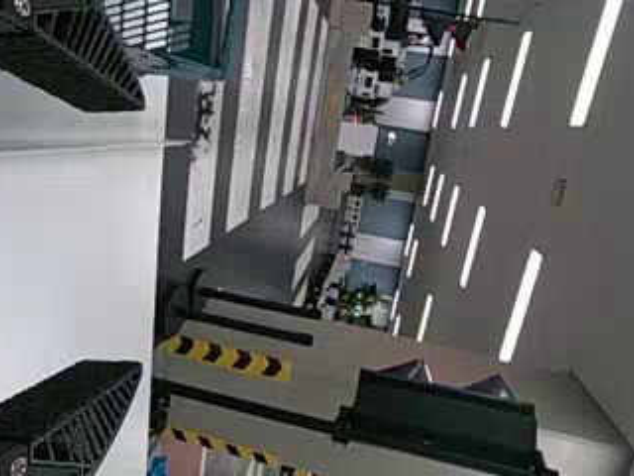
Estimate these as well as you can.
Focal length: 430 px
- Distance of the spot at (397, 254) from the lens? Tell me briefly.
- Close to 15.42m.
- I'm trying to figure out if the spot at (276, 451) or the spot at (474, 26) is closer to the camera. Which? Tell me briefly.
- Should be the spot at (276, 451).
- 4m — is the spot at (274, 276) closer than that to the camera? Write 1 for yes and 0 for no.
- 0
- Find the depth of the spot at (226, 385). Tell me briefly.
- It's roughly 2.60m from the lens.
- How far does the spot at (452, 163) sit from the spot at (474, 26)? Tell me briefly.
- Approximately 4.07m.
- Range to the spot at (452, 163)? Tell me briefly.
- About 9.65m.
- What distance is there between the spot at (397, 254) and the spot at (222, 112)? Tell me briefly.
- Close to 13.13m.
- Roughly how far is the spot at (274, 276) from the spot at (226, 385) in the actual scene? Tell me briefly.
- Best guess: 2.97m.
